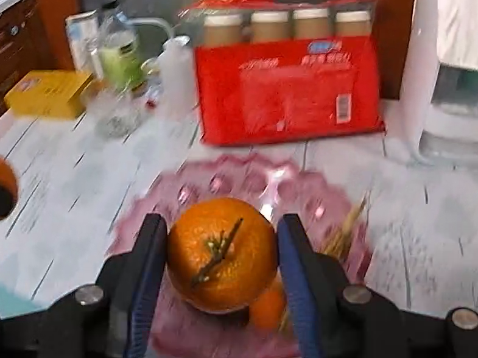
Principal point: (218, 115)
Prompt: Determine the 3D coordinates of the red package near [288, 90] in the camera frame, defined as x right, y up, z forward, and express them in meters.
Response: (0.099, 0.052, 0.537)

